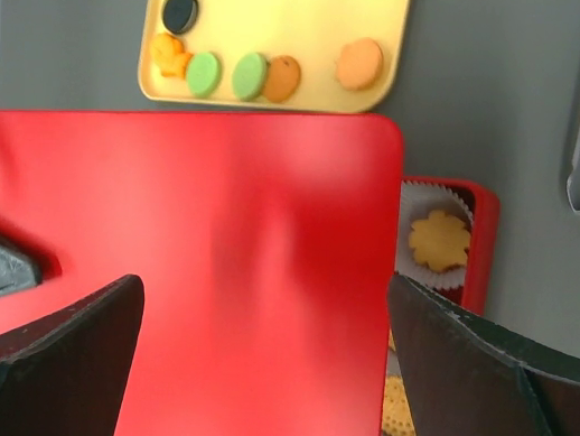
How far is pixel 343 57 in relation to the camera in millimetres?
356

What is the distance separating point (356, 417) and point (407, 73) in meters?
0.256

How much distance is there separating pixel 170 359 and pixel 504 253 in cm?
22.9

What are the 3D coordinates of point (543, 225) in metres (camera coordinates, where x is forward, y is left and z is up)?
(0.292, -0.167, -0.005)

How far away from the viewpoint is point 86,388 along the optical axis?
10.1 cm

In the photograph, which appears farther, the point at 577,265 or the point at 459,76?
the point at 459,76

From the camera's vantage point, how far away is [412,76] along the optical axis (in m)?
0.342

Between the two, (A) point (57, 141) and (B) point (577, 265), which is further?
(B) point (577, 265)

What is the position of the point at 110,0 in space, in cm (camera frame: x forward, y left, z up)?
(55.4, 23.1, 27.9)

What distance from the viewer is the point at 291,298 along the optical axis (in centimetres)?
20.1

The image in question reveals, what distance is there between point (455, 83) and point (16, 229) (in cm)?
30.2

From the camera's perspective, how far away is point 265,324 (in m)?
0.205

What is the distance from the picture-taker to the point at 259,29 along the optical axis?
421 mm

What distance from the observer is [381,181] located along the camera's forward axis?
18.6 centimetres

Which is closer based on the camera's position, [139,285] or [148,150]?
[139,285]

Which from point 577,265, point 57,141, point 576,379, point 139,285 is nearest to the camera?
point 576,379

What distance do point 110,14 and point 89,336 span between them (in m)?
0.567

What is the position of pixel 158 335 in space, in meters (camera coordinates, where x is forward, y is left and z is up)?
(0.219, 0.067, -0.060)

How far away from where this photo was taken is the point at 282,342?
0.671 feet

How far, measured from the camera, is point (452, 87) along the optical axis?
1.066 feet

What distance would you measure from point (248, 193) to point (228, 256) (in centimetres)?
3.1

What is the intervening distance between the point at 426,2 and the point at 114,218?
27.9cm

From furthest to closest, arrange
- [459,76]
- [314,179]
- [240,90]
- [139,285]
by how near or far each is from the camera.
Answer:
[240,90] → [459,76] → [314,179] → [139,285]
